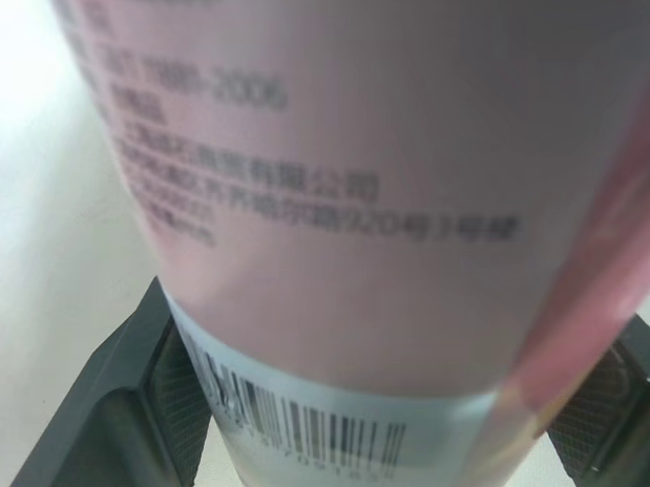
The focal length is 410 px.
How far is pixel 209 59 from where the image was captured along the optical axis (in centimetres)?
3.4

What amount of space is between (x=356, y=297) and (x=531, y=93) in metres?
0.025

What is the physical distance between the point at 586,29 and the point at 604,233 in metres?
0.023

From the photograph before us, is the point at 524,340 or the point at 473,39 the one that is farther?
the point at 524,340

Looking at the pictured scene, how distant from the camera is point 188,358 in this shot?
65mm

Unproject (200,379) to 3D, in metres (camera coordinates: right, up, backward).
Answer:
(-0.020, -0.022, -0.066)

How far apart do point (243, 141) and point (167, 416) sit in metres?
0.045

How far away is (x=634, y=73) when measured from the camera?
0.109ft

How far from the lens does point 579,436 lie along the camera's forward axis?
0.215ft

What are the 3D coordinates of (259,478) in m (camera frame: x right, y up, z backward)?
(-0.011, -0.039, -0.068)

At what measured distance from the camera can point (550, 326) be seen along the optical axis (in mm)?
51

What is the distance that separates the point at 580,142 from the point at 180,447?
0.067 m

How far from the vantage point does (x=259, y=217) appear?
0.135ft

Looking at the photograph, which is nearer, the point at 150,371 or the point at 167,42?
the point at 167,42

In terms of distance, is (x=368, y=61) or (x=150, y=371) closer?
(x=368, y=61)

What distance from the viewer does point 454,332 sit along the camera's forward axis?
46 millimetres

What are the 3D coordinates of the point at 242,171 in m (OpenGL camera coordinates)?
(-0.008, 0.007, -0.039)

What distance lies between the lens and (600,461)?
0.062 meters

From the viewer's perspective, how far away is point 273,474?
6.4 cm

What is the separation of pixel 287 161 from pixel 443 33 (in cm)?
1.6

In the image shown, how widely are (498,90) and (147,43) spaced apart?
0.030 metres
